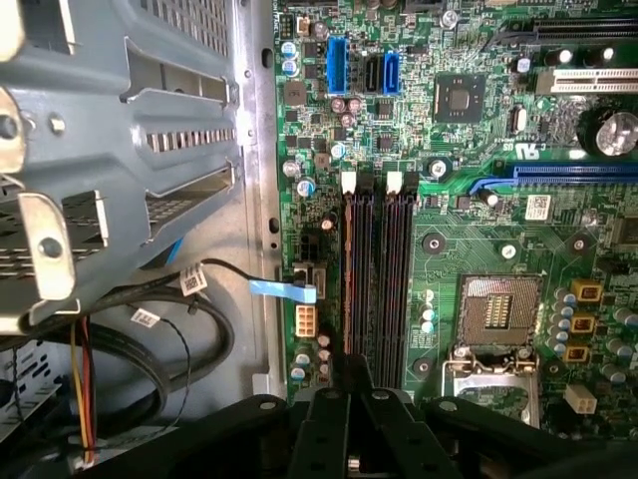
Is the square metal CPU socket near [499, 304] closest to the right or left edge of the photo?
right
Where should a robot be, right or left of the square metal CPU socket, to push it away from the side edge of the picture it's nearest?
right
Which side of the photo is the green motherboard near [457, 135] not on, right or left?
left
